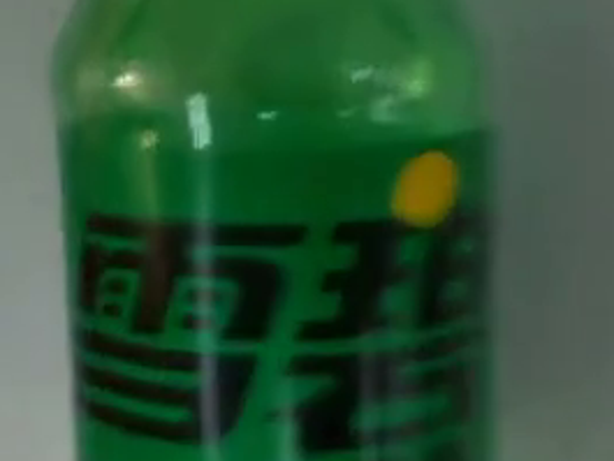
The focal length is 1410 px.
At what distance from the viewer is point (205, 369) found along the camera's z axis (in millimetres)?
185

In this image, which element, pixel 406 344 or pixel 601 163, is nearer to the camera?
pixel 406 344

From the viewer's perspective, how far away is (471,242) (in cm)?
19.8

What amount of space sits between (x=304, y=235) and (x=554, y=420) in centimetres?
8.5

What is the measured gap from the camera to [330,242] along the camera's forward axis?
18.3cm

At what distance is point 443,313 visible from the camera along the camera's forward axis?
0.192m

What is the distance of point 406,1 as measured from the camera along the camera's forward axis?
0.637 ft

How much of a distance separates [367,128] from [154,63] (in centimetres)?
2.9

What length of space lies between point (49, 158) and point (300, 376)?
0.076 m

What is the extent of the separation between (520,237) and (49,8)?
0.089 metres

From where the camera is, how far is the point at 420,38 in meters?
0.193

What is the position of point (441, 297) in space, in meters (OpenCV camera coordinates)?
(0.018, 0.009, 0.191)

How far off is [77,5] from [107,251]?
0.204 feet

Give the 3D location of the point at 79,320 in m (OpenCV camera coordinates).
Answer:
(-0.032, 0.013, 0.197)

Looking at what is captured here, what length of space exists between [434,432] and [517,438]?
0.059 metres

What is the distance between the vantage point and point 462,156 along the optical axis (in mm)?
194

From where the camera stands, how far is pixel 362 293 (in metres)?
0.185

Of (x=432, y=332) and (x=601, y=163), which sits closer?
(x=432, y=332)

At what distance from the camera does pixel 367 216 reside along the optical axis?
18.4 centimetres

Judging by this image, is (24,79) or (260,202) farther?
(24,79)

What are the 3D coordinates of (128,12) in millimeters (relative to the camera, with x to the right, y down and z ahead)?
(-24, -30, 191)
